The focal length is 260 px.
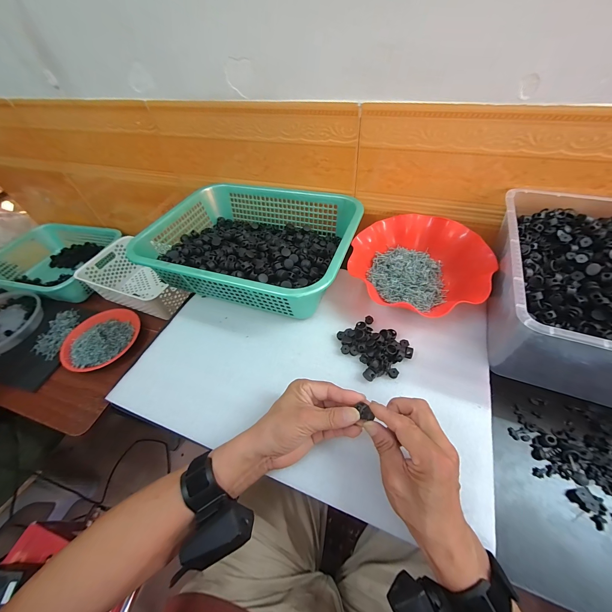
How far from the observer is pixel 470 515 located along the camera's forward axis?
0.923 ft

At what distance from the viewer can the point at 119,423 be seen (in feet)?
3.620

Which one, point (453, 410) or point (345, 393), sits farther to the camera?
point (453, 410)

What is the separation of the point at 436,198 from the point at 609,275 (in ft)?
0.881

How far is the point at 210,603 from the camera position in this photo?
0.344m

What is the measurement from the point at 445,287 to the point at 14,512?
4.281 feet

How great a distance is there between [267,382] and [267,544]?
0.234 meters

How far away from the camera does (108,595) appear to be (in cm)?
24.8

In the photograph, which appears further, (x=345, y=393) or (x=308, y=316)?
(x=308, y=316)

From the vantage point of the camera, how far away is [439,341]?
0.421 m

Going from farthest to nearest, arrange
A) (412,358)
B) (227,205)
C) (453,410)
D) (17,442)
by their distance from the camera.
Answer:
(17,442) → (227,205) → (412,358) → (453,410)

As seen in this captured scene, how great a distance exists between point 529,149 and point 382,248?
257 millimetres

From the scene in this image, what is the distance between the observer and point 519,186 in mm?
439

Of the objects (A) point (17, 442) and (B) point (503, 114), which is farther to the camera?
(A) point (17, 442)

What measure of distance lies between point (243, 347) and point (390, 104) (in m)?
0.457

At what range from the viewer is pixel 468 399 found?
0.357 metres

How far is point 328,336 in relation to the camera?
442 mm

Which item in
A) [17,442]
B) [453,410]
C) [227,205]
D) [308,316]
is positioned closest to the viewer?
[453,410]

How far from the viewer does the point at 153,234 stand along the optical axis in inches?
20.77

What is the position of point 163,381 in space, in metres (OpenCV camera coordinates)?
(-0.222, 0.118, 0.413)

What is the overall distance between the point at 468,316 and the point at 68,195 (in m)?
1.494

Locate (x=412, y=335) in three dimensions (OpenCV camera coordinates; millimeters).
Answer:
(174, 48, 431)

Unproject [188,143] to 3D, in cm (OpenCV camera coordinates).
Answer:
(-26.7, -37.0, 60.0)
